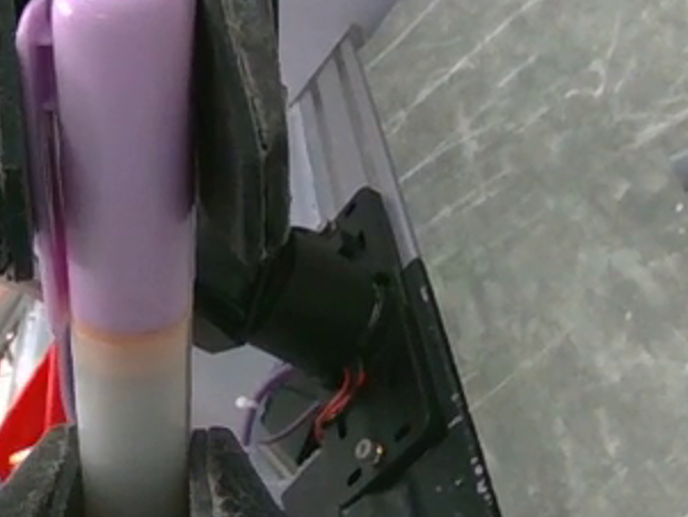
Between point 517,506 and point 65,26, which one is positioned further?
point 517,506

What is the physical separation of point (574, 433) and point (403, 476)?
0.095m

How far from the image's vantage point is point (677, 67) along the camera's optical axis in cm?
43.3

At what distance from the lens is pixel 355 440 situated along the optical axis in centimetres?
48.0

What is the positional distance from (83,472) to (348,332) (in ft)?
1.261

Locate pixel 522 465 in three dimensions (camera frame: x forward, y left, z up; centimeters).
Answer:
(39.6, -6.7, -8.1)

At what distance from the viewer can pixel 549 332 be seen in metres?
0.421

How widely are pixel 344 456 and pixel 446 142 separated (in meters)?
0.186

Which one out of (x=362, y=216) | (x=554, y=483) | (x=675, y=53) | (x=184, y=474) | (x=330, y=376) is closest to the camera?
(x=184, y=474)

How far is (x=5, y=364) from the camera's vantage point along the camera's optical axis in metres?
1.398

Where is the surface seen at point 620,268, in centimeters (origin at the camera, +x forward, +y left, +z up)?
(40.6, -10.5, -0.5)

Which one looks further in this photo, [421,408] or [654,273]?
[421,408]

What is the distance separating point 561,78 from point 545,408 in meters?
0.174

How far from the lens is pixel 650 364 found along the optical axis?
36.9 centimetres

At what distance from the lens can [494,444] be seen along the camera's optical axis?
16.32 inches

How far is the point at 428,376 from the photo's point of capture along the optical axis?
1.528 feet

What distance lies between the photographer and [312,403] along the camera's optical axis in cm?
53.2

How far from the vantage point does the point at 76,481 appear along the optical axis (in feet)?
0.378

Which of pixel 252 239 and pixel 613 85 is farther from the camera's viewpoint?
pixel 613 85

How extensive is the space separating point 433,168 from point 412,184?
0.017m

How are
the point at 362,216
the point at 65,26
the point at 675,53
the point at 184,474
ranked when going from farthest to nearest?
1. the point at 362,216
2. the point at 675,53
3. the point at 184,474
4. the point at 65,26

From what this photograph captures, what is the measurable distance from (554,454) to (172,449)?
0.941ft

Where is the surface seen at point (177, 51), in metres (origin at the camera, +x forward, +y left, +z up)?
(0.101, 0.017, 0.021)
